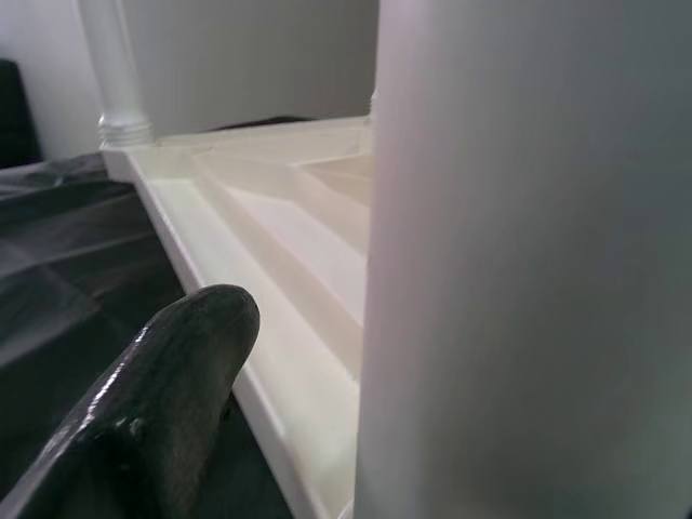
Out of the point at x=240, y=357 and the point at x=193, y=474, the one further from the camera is the point at x=240, y=357.
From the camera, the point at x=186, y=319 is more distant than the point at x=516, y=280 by 2.3 cm.
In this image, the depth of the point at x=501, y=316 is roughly 5.5 cm.
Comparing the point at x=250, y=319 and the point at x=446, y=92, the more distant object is the point at x=250, y=319.
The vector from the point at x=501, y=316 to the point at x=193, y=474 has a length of 5.0 cm.
